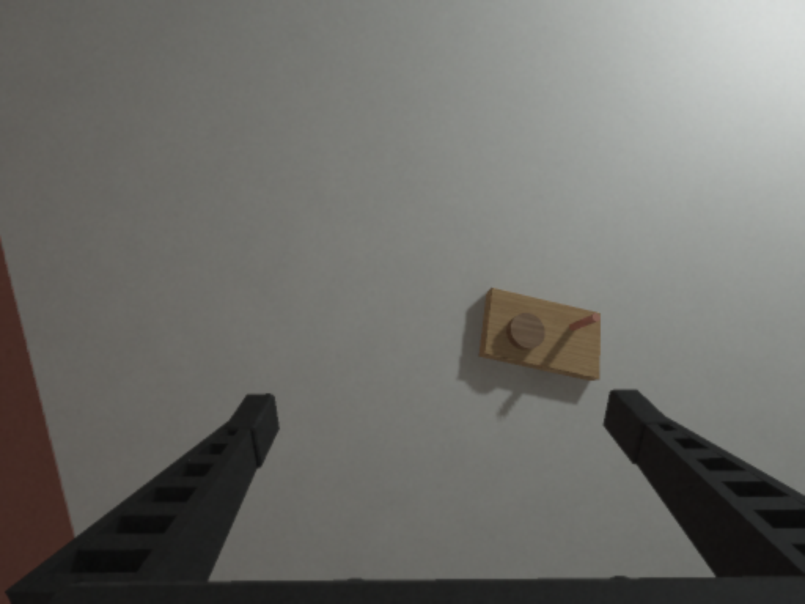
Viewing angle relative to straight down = 20°
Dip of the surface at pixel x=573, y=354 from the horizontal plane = 0°
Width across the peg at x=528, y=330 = 23 mm
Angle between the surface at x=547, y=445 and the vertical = 90°
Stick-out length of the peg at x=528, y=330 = 7 mm
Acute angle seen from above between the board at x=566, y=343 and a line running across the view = 11°
